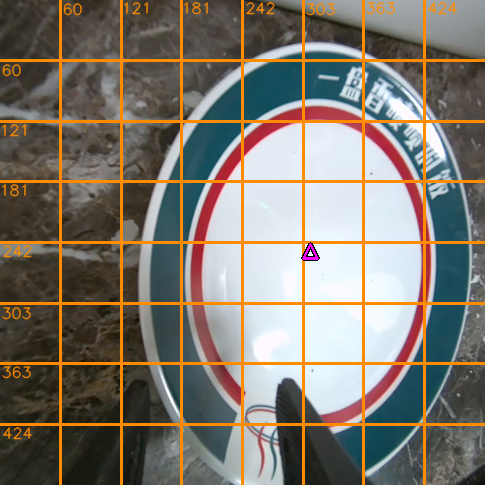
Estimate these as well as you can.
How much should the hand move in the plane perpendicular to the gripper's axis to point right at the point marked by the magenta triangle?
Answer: Right by 1.9 inches / up by 1.0 inches.
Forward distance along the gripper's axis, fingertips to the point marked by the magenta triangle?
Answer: Roughly 2.0 inches.
